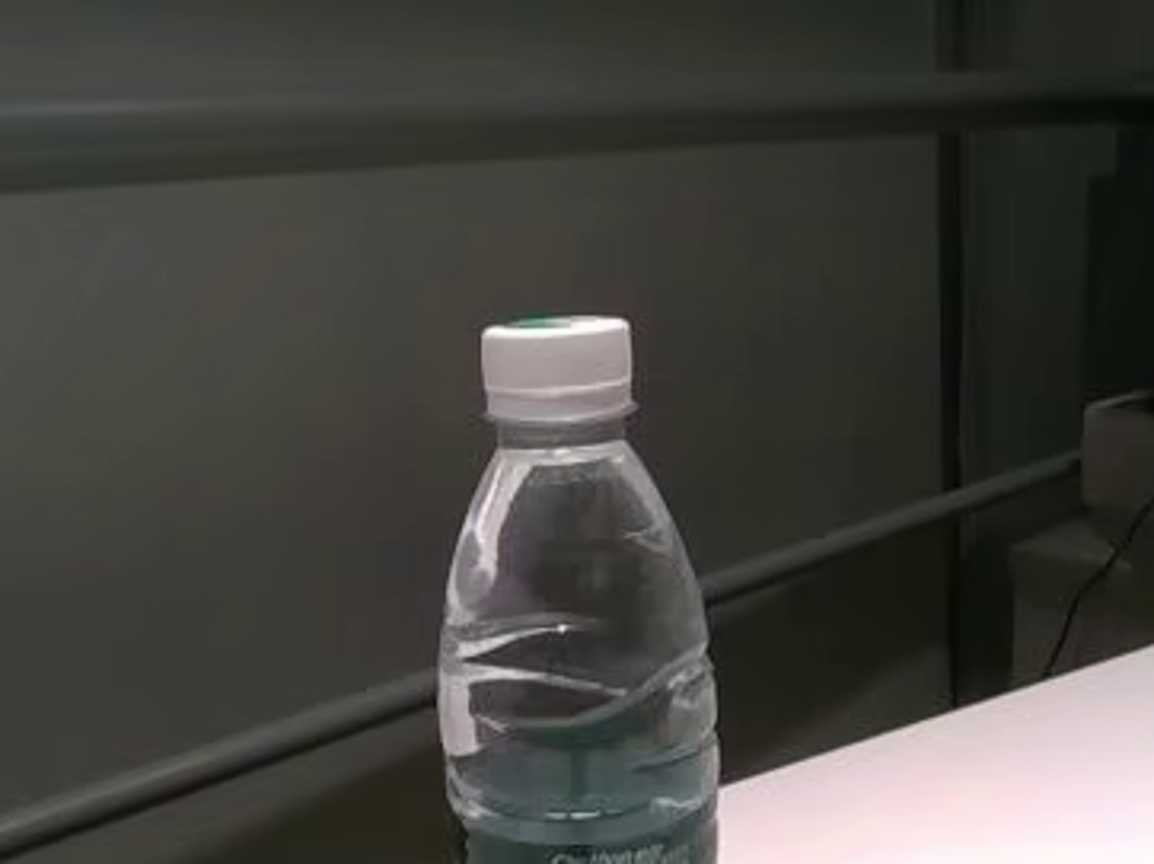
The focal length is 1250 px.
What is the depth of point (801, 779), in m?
0.538
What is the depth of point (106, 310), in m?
0.793
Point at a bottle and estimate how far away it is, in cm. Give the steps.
Pixel: (584, 782)
Opposite edges: (441, 736), (715, 734)
Apparent size = sqrt((715 - 441)**2 + (736 - 734)**2) = 274 px
Actual size ~ 6.2 cm
Depth = focal length * actual size / apparent size = 1250 * 6.2 / 274 = 28.3 cm
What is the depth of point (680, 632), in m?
0.275
